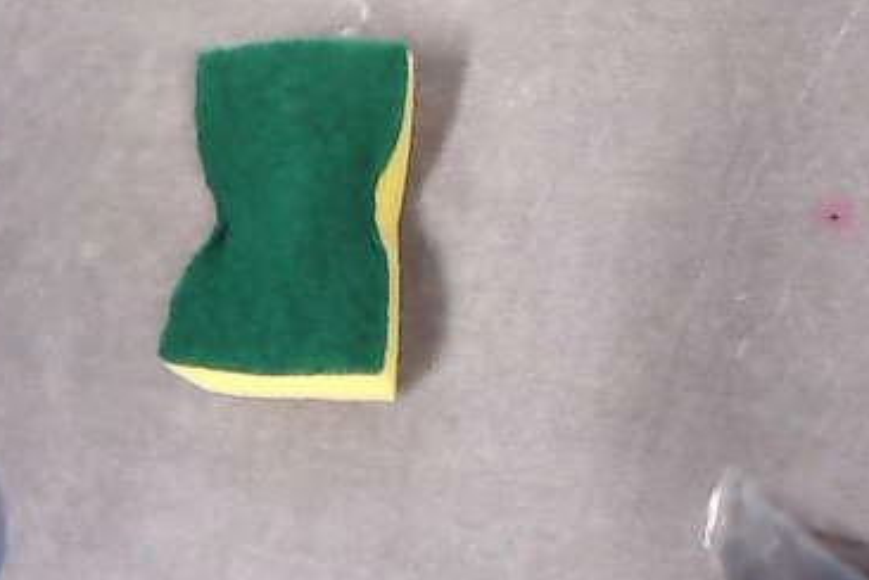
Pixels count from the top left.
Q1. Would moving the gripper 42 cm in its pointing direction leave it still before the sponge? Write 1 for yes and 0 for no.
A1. 0

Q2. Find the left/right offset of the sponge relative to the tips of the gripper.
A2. Maybe 2.0 cm left.

